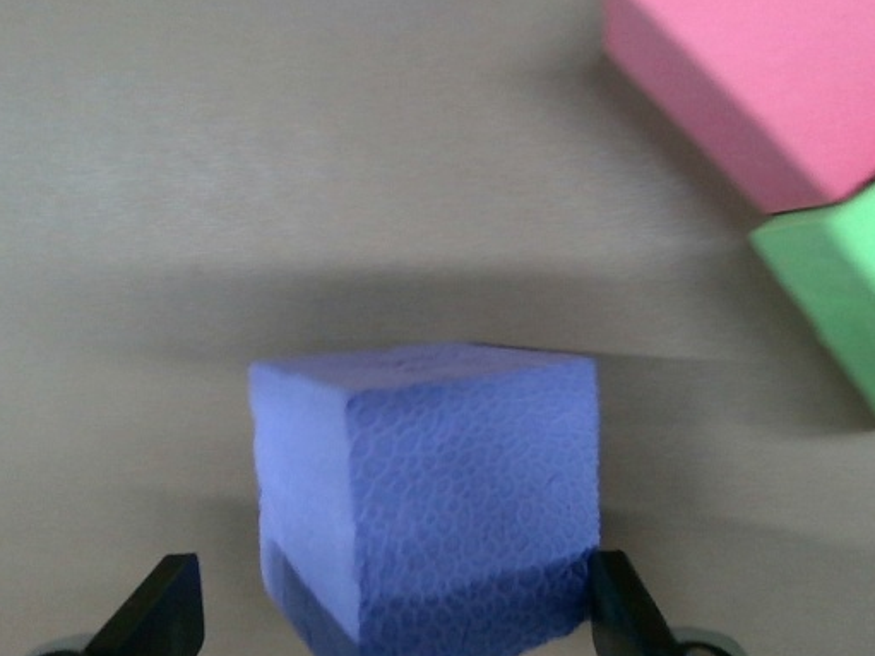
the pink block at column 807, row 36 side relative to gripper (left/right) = right
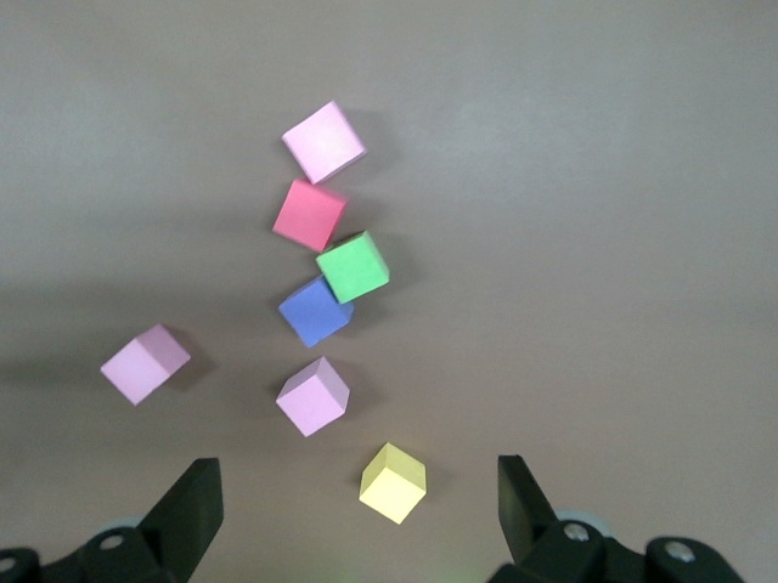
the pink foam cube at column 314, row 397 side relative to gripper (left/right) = left
